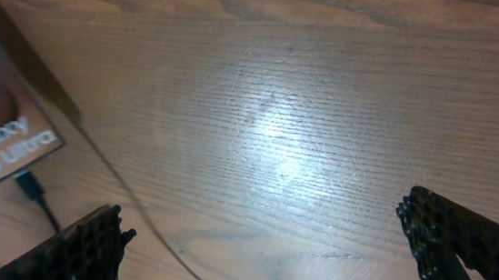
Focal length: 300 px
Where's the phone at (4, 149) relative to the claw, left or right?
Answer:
Looks like left.
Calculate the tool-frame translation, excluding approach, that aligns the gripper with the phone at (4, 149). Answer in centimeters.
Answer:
In the gripper's frame, pointing the fingers straight at the phone at (4, 149) calls for a shift of 18.5 centimeters left and 4.2 centimeters down.
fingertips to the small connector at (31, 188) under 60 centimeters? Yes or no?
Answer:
yes
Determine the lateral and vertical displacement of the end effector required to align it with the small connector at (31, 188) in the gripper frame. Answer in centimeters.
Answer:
The gripper should go 24.7 centimeters left and 13.8 centimeters down.
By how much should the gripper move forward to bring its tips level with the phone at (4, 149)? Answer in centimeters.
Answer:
About 11.5 centimeters, forward only.
